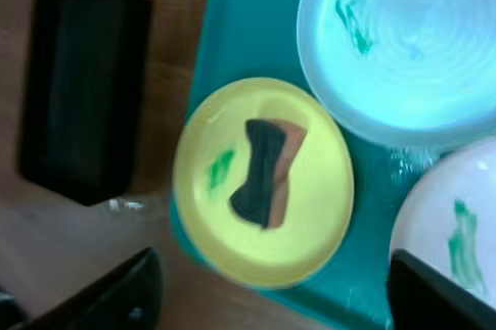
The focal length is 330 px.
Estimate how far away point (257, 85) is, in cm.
31.3
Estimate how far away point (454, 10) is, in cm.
23.9
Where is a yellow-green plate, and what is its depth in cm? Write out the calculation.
Position in the image: (317, 202)
Edges: (262, 78), (262, 287)
Size in pixels = 287 − 78 = 209 px
True size ≈ 19.2 cm
Depth = focal length × true size / size in pixels = 330 × 19.2 / 209 = 30.3 cm
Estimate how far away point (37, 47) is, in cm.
45.3
